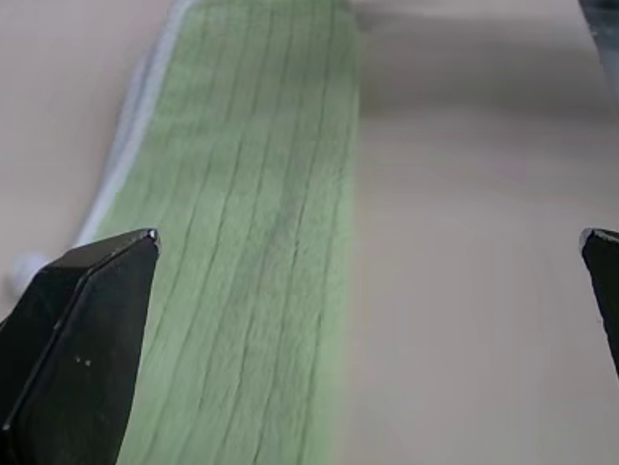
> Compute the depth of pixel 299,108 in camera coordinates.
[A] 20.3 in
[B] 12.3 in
B
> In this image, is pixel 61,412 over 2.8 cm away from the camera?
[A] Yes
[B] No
A
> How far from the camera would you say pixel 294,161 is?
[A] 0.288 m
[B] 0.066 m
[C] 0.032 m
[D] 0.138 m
A
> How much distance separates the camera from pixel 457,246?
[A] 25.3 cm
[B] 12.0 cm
A
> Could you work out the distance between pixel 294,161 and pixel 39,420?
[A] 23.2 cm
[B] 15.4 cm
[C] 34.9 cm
A
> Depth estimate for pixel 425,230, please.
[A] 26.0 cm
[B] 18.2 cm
A
